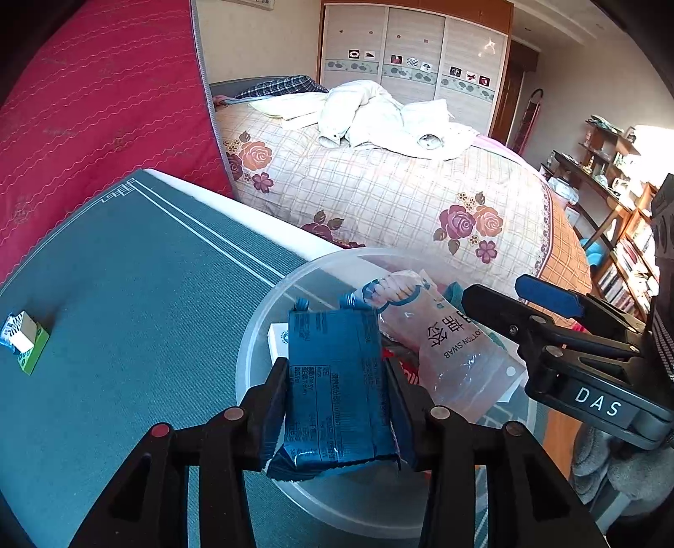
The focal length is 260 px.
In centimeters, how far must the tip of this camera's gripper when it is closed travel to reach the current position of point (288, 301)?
7.2

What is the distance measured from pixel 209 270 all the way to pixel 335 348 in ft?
0.580

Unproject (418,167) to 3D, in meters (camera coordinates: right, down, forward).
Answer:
(0.287, -0.450, 0.803)

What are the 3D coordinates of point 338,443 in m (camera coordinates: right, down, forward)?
(0.001, 0.058, 0.090)

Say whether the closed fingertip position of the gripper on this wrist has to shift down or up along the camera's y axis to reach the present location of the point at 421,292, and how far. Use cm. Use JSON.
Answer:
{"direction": "up", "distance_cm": 3.6}

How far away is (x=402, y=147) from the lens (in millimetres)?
807

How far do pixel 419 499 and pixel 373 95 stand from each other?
1244 millimetres

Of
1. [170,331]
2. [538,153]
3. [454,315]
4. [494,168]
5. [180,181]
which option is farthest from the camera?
[538,153]

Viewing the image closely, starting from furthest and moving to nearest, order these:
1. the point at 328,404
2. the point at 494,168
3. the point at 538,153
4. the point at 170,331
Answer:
the point at 538,153 > the point at 494,168 > the point at 170,331 > the point at 328,404

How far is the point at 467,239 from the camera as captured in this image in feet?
2.653

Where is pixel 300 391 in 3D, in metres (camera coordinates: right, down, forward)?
(-0.015, 0.040, 0.102)

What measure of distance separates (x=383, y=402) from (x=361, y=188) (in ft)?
2.773

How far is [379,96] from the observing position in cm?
88.4

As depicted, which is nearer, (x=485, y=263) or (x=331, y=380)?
(x=331, y=380)

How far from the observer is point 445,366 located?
13.1cm

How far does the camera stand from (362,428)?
0.306 feet

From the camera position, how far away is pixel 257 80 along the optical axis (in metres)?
1.291

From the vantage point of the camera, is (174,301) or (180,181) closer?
(174,301)

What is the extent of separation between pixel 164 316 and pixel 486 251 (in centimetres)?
92.7

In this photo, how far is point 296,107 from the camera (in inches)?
31.72

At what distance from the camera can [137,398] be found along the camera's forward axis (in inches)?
5.53

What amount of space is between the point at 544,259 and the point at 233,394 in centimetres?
100.4

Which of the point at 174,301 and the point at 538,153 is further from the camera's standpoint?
the point at 538,153

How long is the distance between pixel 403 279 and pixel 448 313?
1.59 inches

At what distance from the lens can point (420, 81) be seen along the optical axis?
1898 mm

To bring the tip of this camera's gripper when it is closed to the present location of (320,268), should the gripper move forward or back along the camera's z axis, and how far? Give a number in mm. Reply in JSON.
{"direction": "forward", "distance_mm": 85}

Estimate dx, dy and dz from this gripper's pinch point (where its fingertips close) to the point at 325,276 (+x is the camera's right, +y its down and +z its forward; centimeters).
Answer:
(-0.9, -5.0, 8.5)
